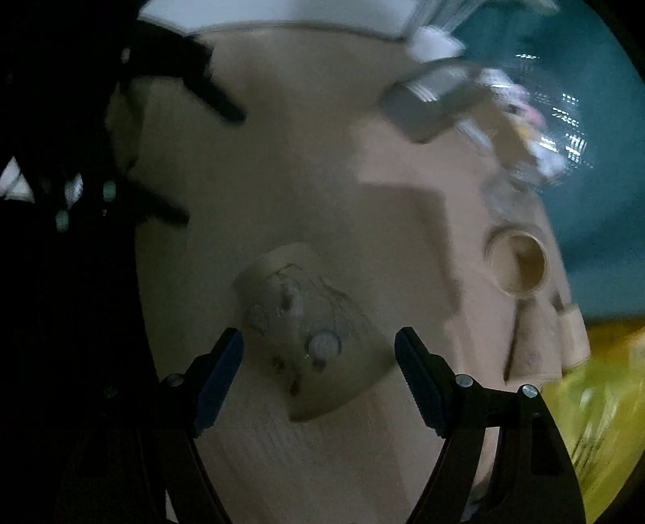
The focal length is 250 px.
**How far off is the spot at (416, 109) from the spot at (358, 164)?
1) 86 mm
2) 50 mm**
1

**Estimate the extra distance from the camera to the spot at (358, 164) compared with the spot at (224, 413).
1) 78 mm
2) 40 mm**
1

**Tell me the distance from the viewpoint to the spot at (253, 85).
1) 217 mm
2) 1017 mm
3) 470 mm
4) 100 mm**
1

**Tell me how far into the scene the spot at (151, 151) sits, measured from the camera.
1) 172 mm
2) 322 mm
3) 91 mm**
1

**From this vantage point, how far off is the spot at (379, 273)?
1) 402 mm
2) 192 mm
3) 92 mm**
2

**Guess how far the spot at (416, 109) is from the lens.
1) 629 mm
2) 195 mm
3) 350 mm
4) 1131 mm**
2

**Find the real distance, not the image one, between the spot at (151, 151) and the spot at (253, 85).
1) 33 mm
2) 67 mm
3) 134 mm**
3

**Does the spot at (352, 297) sit beyond the 400 mm mark from the camera?
1) Yes
2) No**
2

